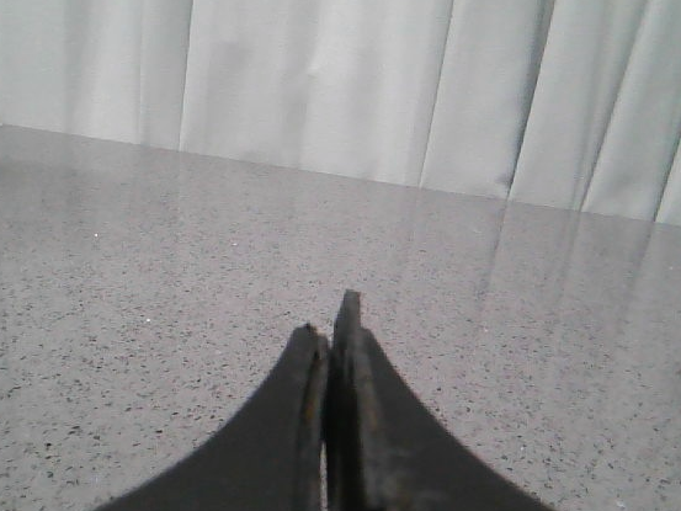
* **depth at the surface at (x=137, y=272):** 412 millimetres
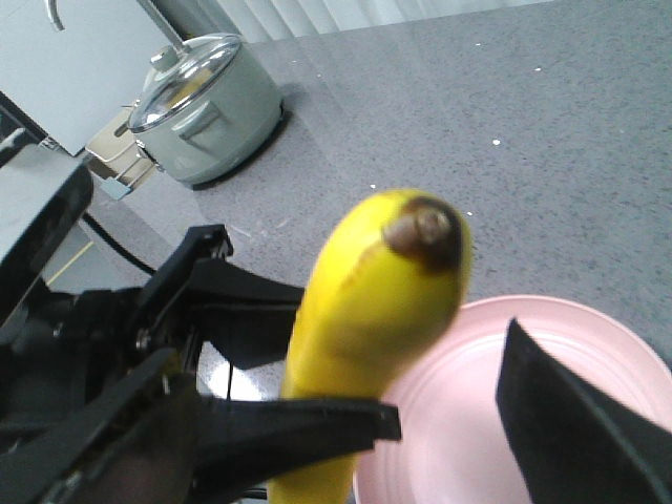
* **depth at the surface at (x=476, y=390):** 356 millimetres
